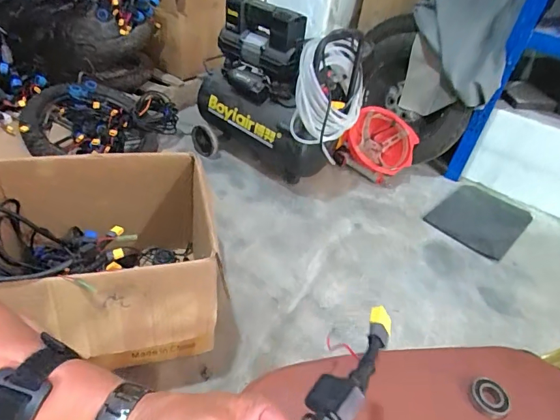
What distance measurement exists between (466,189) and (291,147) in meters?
0.65

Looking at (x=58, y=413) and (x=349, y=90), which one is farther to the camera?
(x=349, y=90)

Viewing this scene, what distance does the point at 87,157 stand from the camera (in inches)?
32.03

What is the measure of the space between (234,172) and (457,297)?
0.76m

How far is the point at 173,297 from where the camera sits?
658 mm

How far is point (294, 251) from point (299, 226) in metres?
0.09

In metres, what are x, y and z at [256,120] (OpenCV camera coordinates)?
(-0.071, -0.273, 1.234)

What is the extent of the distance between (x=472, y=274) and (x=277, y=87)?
0.76m

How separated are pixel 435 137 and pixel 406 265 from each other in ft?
1.66

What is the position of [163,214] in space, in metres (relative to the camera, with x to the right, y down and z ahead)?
(-0.277, 0.010, 0.964)

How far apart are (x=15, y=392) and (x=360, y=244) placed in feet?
3.33

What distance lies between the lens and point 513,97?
1.36m

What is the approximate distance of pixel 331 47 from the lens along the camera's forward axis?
3.510 ft

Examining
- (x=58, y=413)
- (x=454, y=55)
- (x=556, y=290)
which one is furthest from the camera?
(x=454, y=55)

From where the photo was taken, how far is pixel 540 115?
133.6cm

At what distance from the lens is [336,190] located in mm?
1341

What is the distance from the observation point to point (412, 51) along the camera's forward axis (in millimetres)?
1350

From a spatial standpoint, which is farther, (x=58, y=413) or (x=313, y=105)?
(x=313, y=105)

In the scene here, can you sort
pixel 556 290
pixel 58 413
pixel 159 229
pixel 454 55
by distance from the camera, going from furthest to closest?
pixel 454 55, pixel 556 290, pixel 159 229, pixel 58 413

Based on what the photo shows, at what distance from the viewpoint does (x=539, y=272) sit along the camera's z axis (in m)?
1.16

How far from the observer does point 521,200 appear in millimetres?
1398

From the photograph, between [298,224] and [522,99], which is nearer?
[298,224]

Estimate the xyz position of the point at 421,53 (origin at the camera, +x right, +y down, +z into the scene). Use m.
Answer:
(0.463, -0.511, 1.327)
